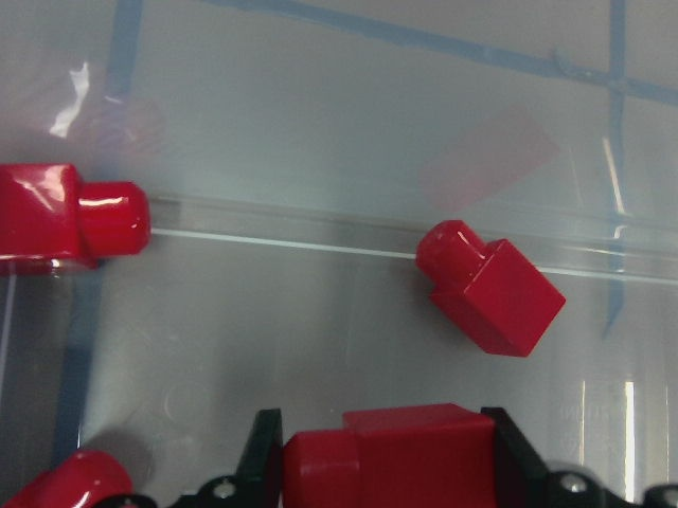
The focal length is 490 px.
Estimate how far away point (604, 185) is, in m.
0.256
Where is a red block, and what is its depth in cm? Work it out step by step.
Location: (491, 290)
Opposite edges: (430, 231), (538, 339)
Size in pixels = √((538 - 430)² + (339 - 231)²) = 153 px
Physical size ≈ 6.0 cm
Depth = focal length × physical size / size in pixels = 490 × 6.0 / 153 = 19.2 cm
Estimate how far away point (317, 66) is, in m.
0.223
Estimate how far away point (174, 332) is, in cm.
19.1
